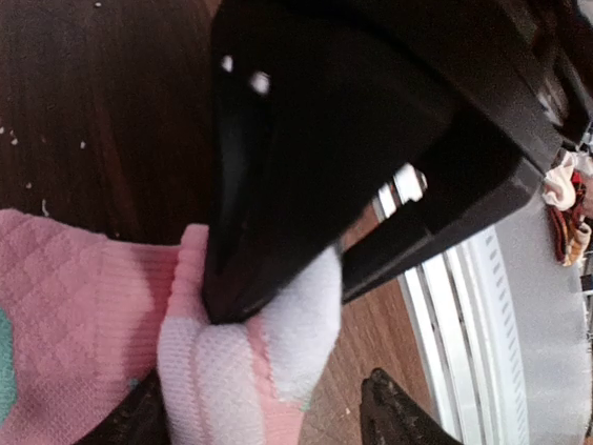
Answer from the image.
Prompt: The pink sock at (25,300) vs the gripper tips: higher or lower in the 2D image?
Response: Higher

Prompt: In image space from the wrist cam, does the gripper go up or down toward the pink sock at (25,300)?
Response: Up

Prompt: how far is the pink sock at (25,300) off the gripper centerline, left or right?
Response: 6.4 cm left

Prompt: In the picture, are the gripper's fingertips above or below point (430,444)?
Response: Above

